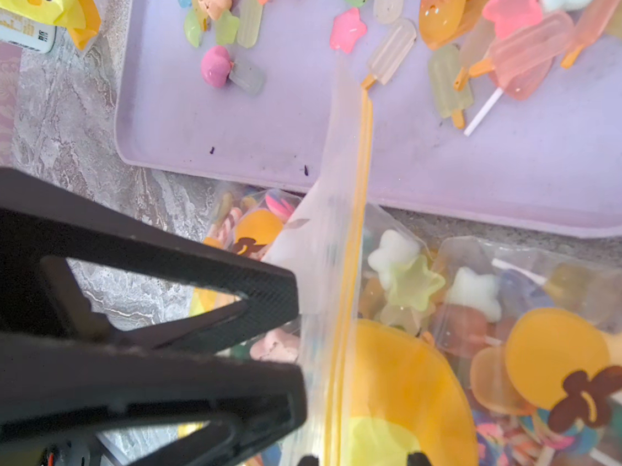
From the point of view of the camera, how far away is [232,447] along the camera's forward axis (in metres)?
0.08

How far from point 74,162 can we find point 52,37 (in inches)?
6.27

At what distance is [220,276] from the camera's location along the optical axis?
101 mm

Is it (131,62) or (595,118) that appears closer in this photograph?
(595,118)

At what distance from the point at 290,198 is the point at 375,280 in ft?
0.24

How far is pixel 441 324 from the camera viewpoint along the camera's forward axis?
0.441 feet

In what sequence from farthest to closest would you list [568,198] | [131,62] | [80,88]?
[80,88], [131,62], [568,198]

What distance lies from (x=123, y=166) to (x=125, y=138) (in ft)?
0.09

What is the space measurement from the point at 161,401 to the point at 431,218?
0.424 feet

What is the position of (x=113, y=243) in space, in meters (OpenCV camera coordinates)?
(-0.046, 0.003, 0.096)

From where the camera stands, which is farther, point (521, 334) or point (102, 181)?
point (102, 181)

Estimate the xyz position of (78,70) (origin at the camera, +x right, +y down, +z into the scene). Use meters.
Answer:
(-0.241, -0.157, 0.442)

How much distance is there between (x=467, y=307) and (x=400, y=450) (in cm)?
5.5

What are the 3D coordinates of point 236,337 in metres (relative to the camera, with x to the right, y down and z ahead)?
(-0.021, 0.029, 0.111)

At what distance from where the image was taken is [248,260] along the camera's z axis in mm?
103

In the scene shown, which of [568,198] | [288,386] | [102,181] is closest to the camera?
[288,386]

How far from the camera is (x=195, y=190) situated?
286 millimetres

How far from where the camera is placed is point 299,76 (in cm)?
22.4

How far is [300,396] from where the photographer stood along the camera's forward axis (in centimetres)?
7.5

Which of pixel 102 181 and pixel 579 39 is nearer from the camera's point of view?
pixel 579 39

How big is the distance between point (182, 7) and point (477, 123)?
0.25m

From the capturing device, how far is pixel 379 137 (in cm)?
18.4

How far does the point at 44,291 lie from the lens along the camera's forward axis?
0.10 meters
